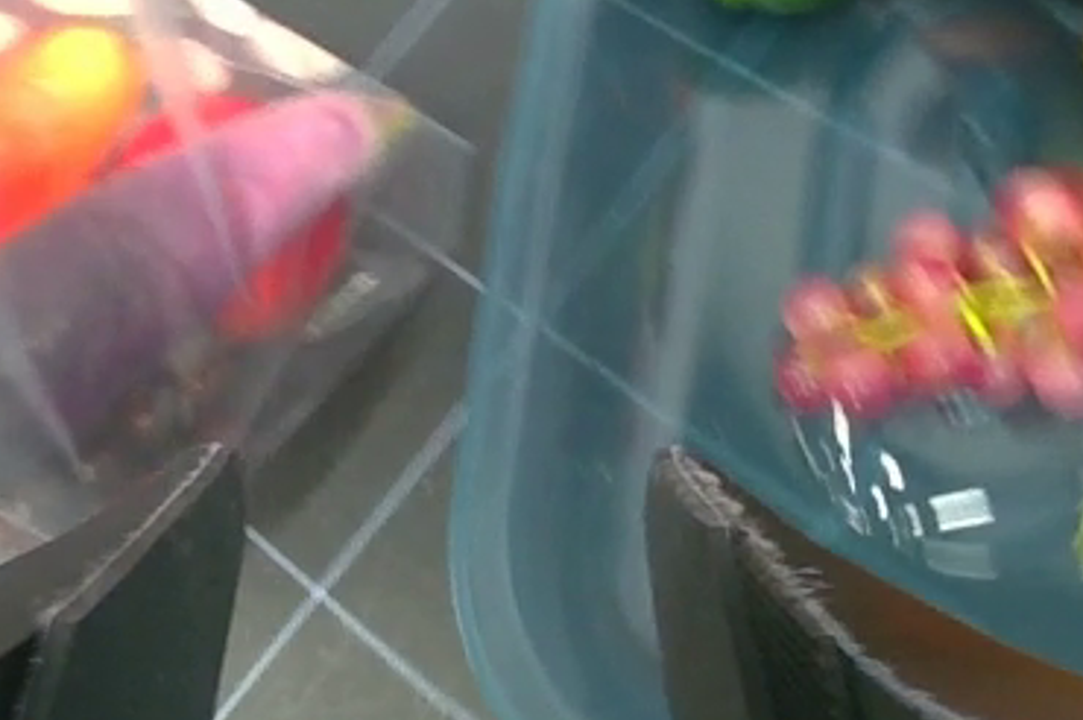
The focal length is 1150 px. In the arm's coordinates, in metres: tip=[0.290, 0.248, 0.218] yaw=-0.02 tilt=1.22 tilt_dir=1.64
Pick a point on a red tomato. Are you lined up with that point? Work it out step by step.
Red tomato: pixel (276, 297)
Where the gripper would land if it went straight down: (605, 626)
Offset right in the picture ≈ -0.081 m
Offset up in the picture ≈ 0.082 m
Picture right, in the arm's axes = (cos(yaw), sin(yaw)) = (cos(-0.02), sin(-0.02)) = (1.000, -0.020)
Picture up, in the arm's axes = (-sin(yaw), cos(yaw)) = (0.020, 1.000)
Move = offset right × picture right + offset up × picture up = -0.081 × (1.000, -0.020) + 0.082 × (0.020, 1.000) = (-0.079, 0.084) m
New position = tip + move = (0.290, 0.248) + (-0.079, 0.084) = (0.211, 0.332) m
Distance to move = √((-0.079)² + 0.084²) = 0.115 m
Lined up (within 0.02 m)? 0.115 ≥ 0.02, so no
